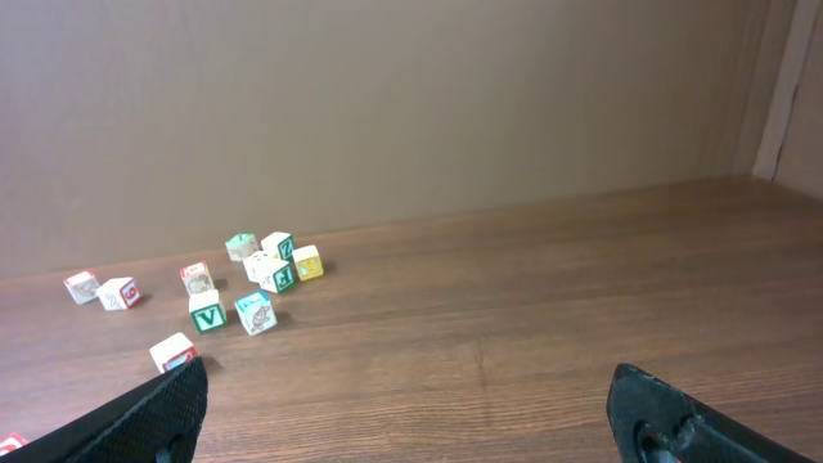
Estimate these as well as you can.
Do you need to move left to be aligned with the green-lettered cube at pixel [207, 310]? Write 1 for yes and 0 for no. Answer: 1
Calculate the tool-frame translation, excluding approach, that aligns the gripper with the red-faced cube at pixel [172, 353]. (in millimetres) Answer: The sideways and vertical offset from the gripper's axis to the red-faced cube at pixel [172, 353] is 209 mm to the left and 179 mm down.
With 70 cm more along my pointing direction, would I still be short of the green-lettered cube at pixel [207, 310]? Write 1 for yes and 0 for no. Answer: 0
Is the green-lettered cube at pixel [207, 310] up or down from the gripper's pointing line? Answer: For pointing at the green-lettered cube at pixel [207, 310], the required vertical shift in the gripper frame is down.
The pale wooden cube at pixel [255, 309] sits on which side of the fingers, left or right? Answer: From the hand's current position, the pale wooden cube at pixel [255, 309] is to the left.
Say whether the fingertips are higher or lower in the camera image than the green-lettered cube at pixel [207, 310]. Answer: The fingertips are lower in the camera image.
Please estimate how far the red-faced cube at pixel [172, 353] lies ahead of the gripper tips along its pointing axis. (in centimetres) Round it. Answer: The remaining forward travel before the fingers are even with the red-faced cube at pixel [172, 353] is 21 cm.
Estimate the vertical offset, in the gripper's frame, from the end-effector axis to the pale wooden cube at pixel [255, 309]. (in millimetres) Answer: The up/down move of the end effector in its own frame that lines it up with the pale wooden cube at pixel [255, 309] is 174 mm down.
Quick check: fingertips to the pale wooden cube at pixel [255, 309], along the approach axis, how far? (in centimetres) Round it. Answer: Measured along the approach axis, the fingertips are short of the pale wooden cube at pixel [255, 309] by 27 cm.
